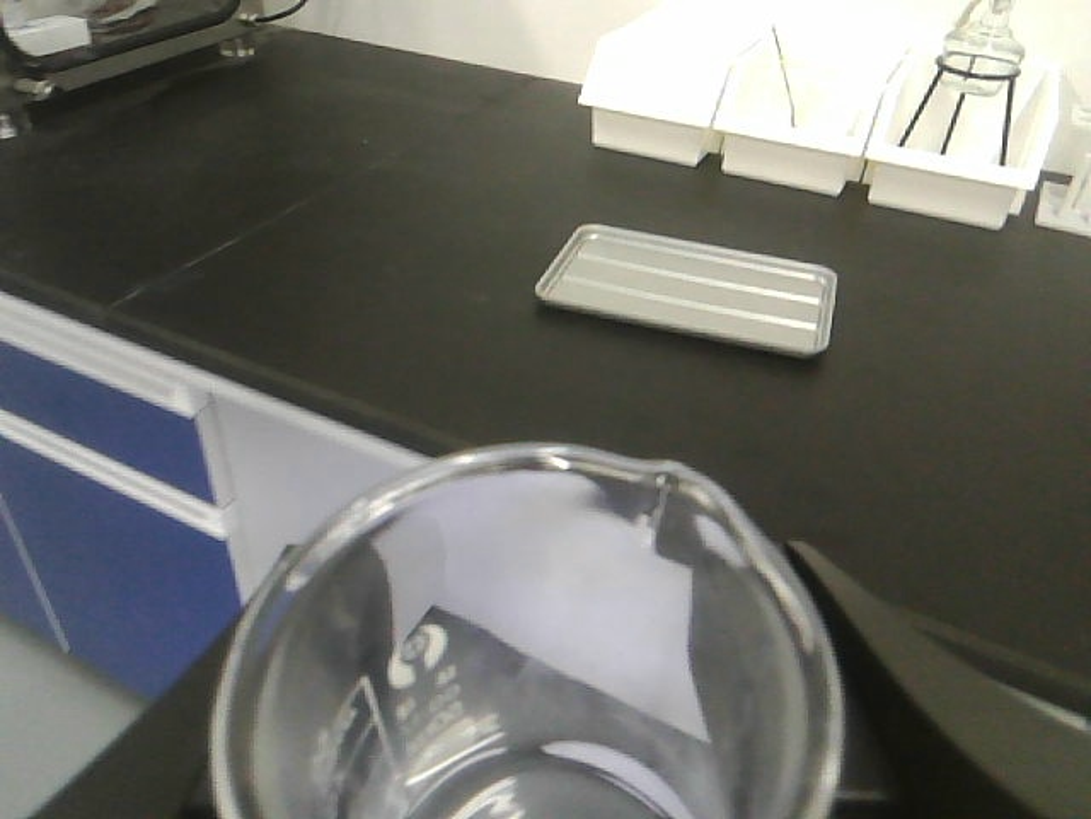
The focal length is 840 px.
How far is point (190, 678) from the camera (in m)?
0.089
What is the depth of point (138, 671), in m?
1.098
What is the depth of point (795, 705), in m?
0.092
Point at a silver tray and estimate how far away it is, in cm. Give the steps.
Pixel: (752, 299)
Opposite edges: (552, 262), (831, 315)
Size in the image = sqrt((831 - 552)**2 + (315 - 262)**2) = 284 px
Real size ~ 23.6 cm
Distance = focal length * real size / size in the image = 840 * 23.6 / 284 = 69.8 cm
